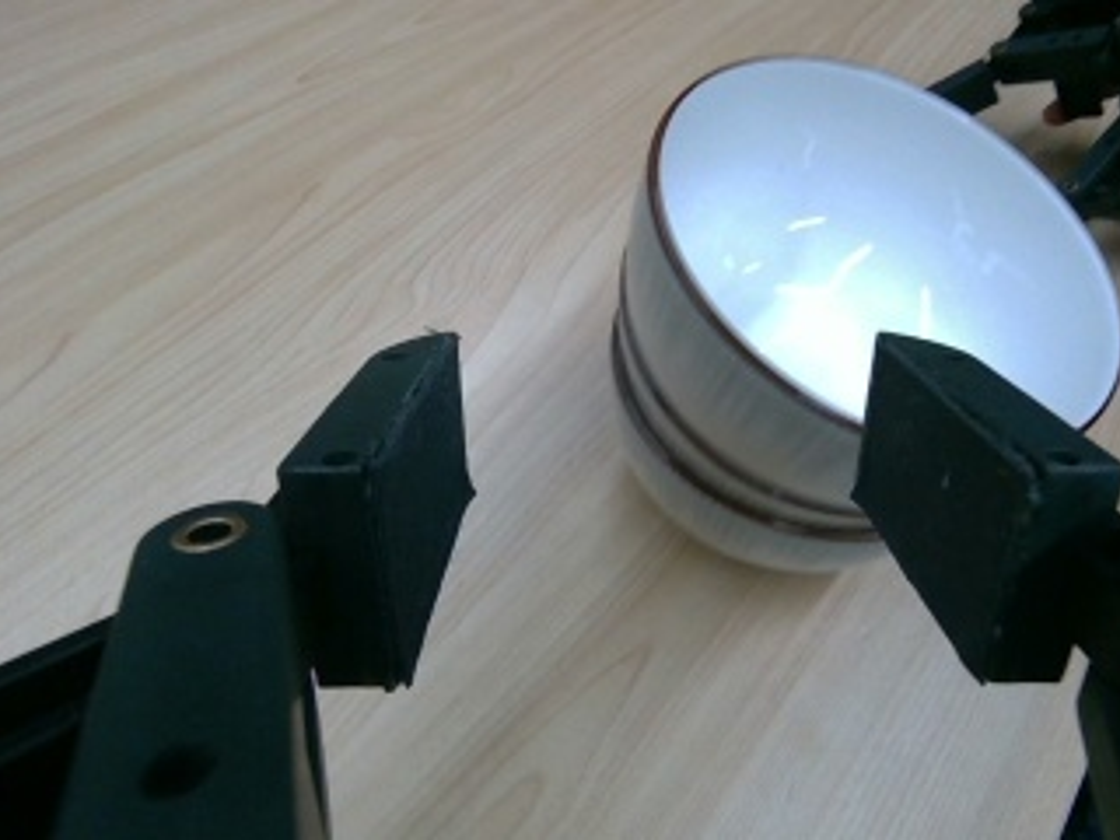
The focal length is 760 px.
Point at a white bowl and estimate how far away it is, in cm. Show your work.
Location: (824, 194)
Edges: (625, 413), (1029, 169)
Size in the image = √((1029 - 625)² + (413 - 169)²) = 472 px
Actual size ≈ 13.1 cm
Distance = focal length · actual size / size in the image = 760 · 13.1 / 472 = 21.1 cm
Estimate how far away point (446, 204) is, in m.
0.330
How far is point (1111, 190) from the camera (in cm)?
30.6
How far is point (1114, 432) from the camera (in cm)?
30.1
